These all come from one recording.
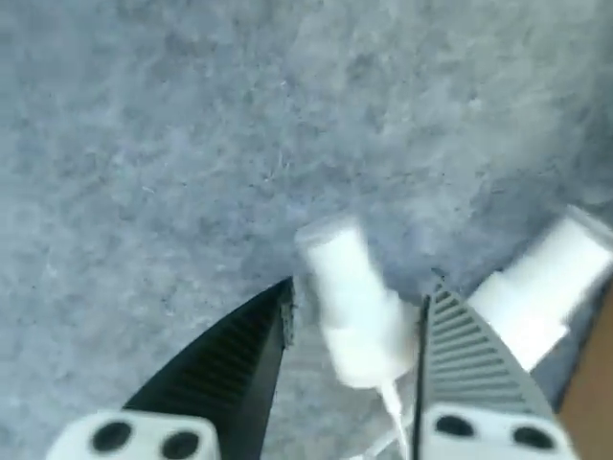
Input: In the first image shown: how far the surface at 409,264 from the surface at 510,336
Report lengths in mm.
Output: 30 millimetres
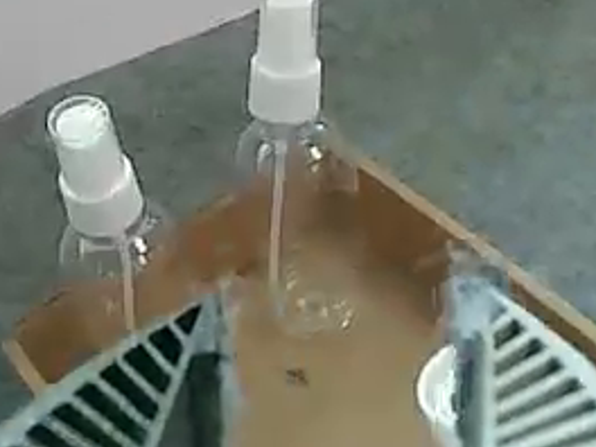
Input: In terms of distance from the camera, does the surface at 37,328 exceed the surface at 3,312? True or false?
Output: false
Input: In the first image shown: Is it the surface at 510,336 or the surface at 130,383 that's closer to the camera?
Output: the surface at 510,336
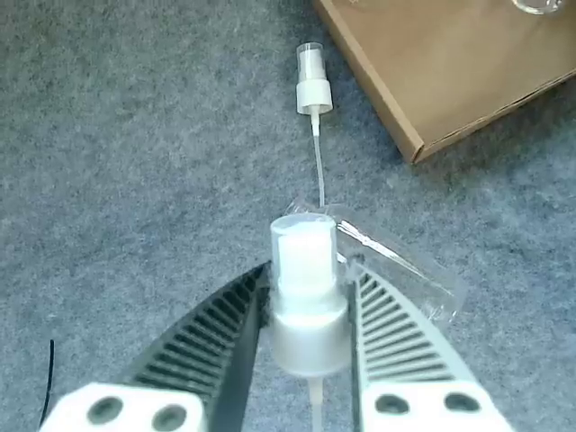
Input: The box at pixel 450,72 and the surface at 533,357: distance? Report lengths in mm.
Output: 179 millimetres
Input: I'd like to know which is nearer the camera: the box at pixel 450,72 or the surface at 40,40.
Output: the box at pixel 450,72
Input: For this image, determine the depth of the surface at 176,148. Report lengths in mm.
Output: 291 millimetres
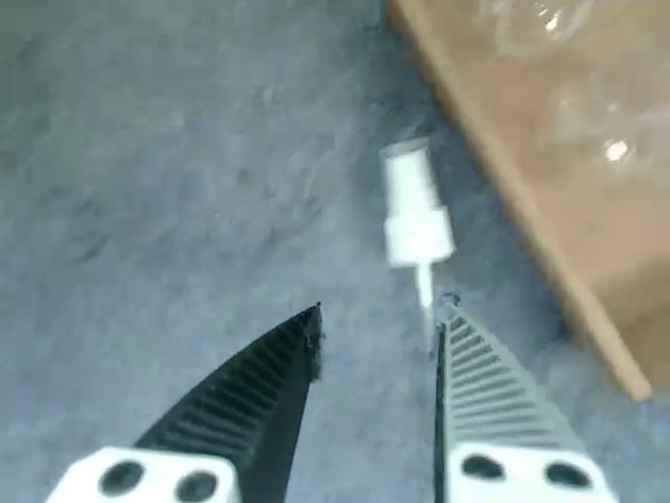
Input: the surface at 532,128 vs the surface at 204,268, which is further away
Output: the surface at 204,268
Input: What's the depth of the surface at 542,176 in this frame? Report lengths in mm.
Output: 170 millimetres
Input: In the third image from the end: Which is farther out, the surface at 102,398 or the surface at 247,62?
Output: the surface at 247,62
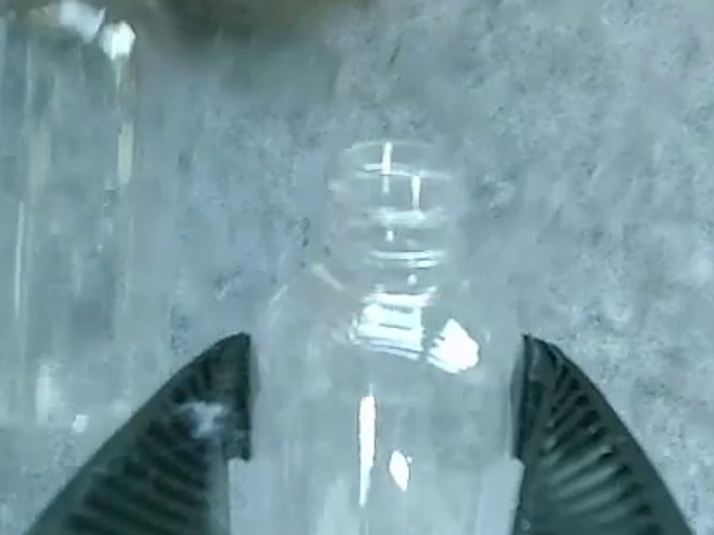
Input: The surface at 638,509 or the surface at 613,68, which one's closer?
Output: the surface at 638,509
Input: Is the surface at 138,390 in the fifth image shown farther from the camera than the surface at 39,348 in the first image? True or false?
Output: true
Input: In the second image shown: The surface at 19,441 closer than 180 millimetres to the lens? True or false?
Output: true
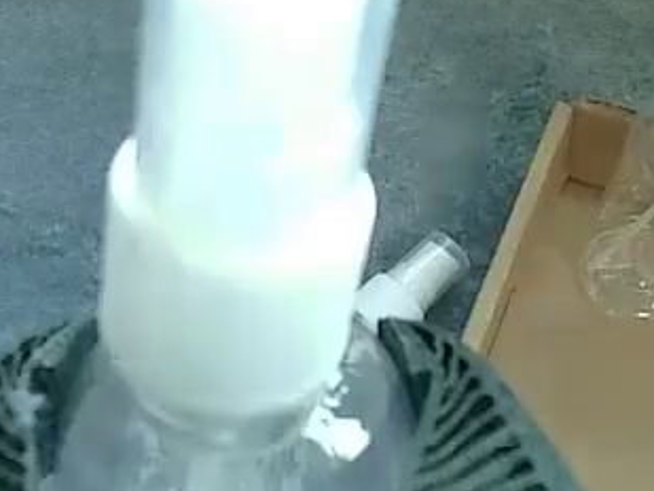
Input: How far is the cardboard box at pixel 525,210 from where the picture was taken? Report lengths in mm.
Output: 298 millimetres
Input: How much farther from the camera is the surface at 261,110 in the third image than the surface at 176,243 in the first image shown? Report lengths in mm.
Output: 161 millimetres
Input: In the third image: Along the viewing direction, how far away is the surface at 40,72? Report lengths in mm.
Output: 319 millimetres
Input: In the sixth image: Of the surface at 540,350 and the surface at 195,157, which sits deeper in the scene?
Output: the surface at 540,350
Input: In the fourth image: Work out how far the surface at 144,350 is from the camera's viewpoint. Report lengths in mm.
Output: 209 millimetres
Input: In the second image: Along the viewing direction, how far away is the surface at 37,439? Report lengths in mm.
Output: 105 millimetres
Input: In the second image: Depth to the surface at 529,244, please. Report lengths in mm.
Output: 417 millimetres
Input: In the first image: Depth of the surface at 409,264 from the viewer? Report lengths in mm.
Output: 120 millimetres
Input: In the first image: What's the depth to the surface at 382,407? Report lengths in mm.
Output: 135 millimetres
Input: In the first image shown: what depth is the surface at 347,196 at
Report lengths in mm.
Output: 115 millimetres
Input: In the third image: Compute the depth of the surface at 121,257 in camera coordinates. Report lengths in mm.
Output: 293 millimetres
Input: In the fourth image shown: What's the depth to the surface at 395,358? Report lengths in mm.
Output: 190 millimetres
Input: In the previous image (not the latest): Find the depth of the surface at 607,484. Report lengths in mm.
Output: 94 millimetres
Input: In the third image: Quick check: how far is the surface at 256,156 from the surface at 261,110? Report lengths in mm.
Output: 32 millimetres
